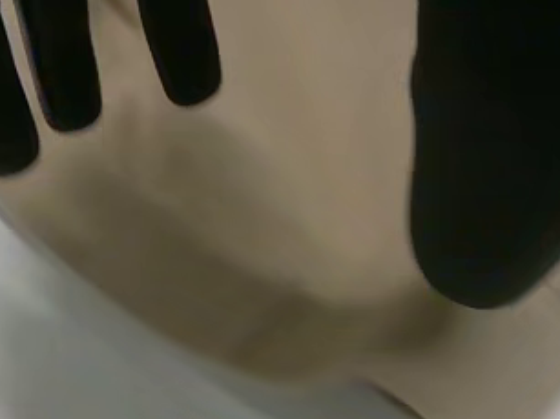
what depth is pixel (20, 383) at
Roughly is fine. Answer: 7 inches.
How far is pixel (261, 188) from me, looking through this camera? Roughly is fine. Answer: 8 inches.
what is distance between pixel (334, 370) and pixel (20, 383)
Roughly is fine. Answer: 3 inches.
is pixel (39, 383) closer than 9.3 inches to the camera
Yes or no? Answer: Yes.
If you measured from the camera, would pixel (455, 383) or pixel (177, 237) be closer? Answer: Pixel (455, 383).
How far into the scene is pixel (194, 374), counting from the camera? Roughly is fine. Answer: 7 inches.
